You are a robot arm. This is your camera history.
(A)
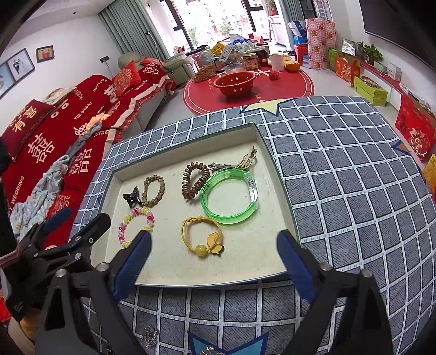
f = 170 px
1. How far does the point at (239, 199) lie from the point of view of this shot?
around 8.3 in
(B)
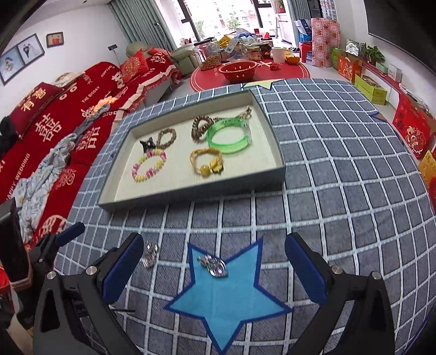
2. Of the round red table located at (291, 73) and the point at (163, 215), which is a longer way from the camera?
the round red table located at (291, 73)
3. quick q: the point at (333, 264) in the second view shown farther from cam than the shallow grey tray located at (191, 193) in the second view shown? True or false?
false
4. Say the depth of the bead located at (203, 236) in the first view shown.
around 7.7 in
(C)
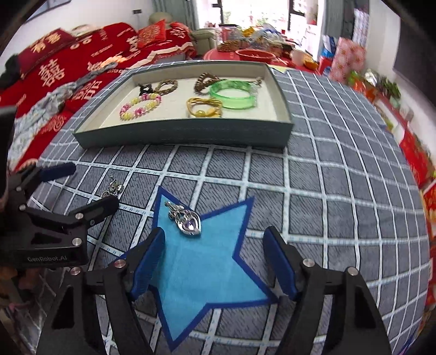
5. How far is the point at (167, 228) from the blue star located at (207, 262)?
around 1.7 in
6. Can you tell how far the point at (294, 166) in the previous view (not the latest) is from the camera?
around 8.1 in
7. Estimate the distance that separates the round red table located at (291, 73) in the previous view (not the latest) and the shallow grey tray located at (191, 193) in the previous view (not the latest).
around 31.9 in
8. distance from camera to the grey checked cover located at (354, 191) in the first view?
around 6.3 in
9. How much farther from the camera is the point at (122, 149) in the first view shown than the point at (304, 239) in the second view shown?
10.6 in
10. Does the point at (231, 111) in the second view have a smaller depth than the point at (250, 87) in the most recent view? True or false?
false
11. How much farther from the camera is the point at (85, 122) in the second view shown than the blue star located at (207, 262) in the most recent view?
35.8 in
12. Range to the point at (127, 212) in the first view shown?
around 10.3 in
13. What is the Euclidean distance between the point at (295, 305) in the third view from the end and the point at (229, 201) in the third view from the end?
around 5.9 in
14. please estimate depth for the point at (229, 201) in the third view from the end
around 8.4 in
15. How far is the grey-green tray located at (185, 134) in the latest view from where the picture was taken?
around 6.6 in
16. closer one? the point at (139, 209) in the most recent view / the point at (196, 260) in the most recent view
the point at (196, 260) in the most recent view
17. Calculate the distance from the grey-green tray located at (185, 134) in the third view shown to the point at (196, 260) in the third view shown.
around 4.8 in
